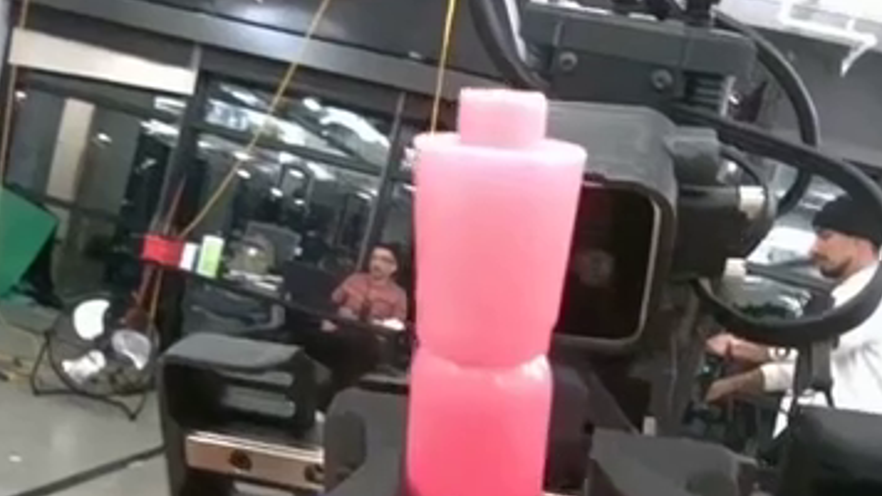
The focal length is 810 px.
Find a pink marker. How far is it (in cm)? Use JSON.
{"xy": [494, 174], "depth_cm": 8.2}
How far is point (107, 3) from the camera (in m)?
5.04
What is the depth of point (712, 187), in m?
0.18
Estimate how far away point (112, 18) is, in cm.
504.1
